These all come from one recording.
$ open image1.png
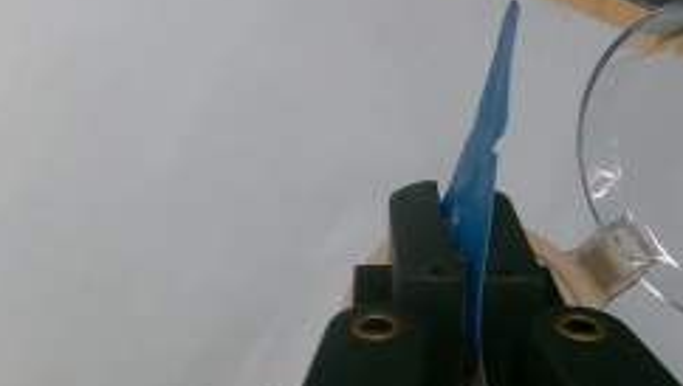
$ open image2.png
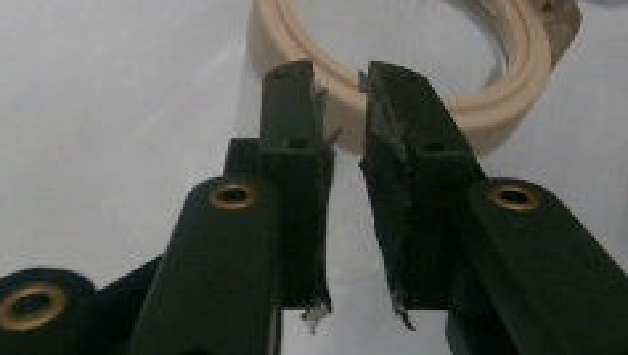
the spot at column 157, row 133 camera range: 0.22 metres
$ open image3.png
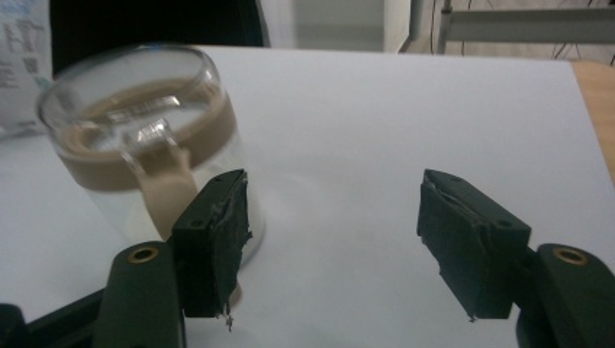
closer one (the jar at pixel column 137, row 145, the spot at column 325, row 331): the jar at pixel column 137, row 145
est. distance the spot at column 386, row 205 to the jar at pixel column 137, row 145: 0.16 metres
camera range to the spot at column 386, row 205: 0.21 metres
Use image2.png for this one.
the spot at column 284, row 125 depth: 0.09 metres
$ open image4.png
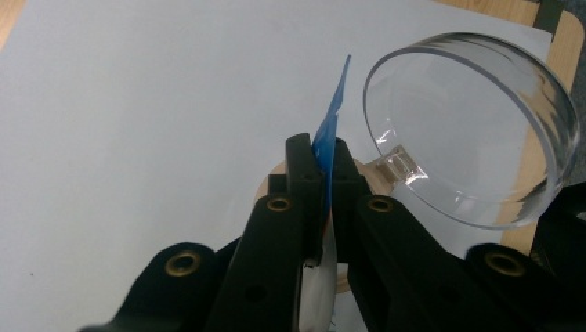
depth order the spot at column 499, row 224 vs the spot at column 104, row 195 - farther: the spot at column 104, row 195
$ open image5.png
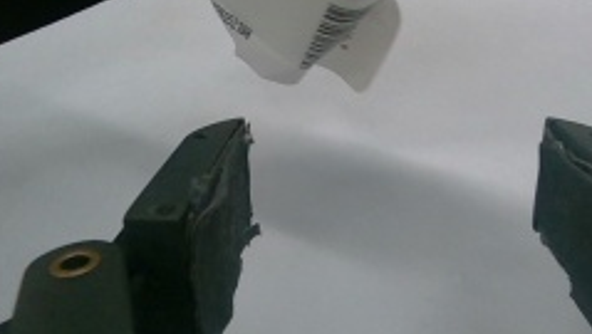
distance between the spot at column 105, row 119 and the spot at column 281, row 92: 0.09 metres
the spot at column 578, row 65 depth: 0.25 metres
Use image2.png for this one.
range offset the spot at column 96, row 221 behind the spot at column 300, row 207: 0.12 metres
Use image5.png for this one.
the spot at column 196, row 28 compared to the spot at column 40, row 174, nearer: the spot at column 40, row 174
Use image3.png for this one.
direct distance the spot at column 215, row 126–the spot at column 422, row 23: 2.50 metres
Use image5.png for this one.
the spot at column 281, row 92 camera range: 0.28 metres
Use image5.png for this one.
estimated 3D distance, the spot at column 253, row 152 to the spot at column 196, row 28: 0.16 metres
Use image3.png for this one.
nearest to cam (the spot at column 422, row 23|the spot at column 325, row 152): the spot at column 325, row 152
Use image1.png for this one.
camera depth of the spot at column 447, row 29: 0.34 metres
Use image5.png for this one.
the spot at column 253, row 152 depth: 0.24 metres
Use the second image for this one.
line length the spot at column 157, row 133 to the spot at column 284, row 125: 0.15 metres
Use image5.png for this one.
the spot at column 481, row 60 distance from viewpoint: 0.27 metres
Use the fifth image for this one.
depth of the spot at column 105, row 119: 0.29 metres
